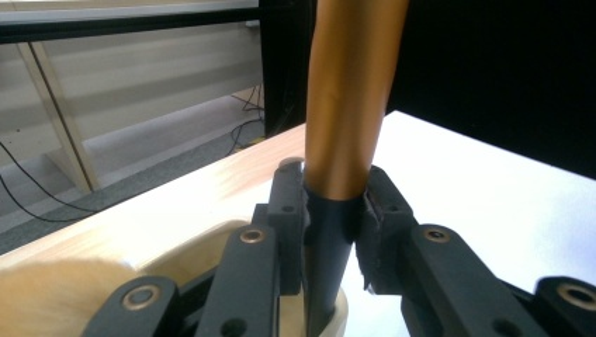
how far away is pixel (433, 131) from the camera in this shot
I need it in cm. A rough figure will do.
It's 50 centimeters away.

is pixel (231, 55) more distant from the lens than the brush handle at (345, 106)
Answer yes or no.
yes

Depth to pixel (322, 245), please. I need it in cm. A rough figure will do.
I'd say 9 centimeters.

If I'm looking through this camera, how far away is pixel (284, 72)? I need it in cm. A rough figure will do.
Looks like 134 centimeters.

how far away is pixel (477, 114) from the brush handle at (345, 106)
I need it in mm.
Roughly 964 millimeters.

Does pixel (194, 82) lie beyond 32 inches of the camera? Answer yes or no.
yes

